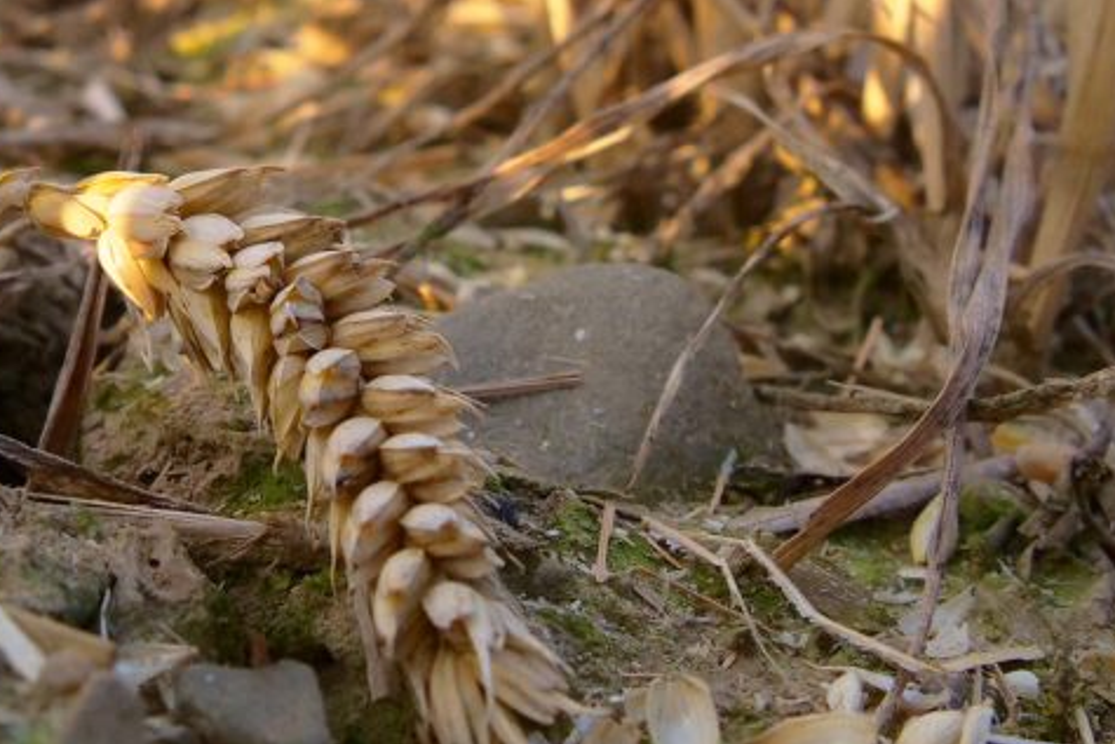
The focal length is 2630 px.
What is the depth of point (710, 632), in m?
0.304
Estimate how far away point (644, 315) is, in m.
0.352
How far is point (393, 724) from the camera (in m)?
0.279
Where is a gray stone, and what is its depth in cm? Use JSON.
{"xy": [613, 381], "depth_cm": 34.3}
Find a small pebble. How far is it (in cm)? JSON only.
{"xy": [264, 721], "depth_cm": 26.7}
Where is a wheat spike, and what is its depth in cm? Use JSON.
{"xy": [341, 433], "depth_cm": 26.7}
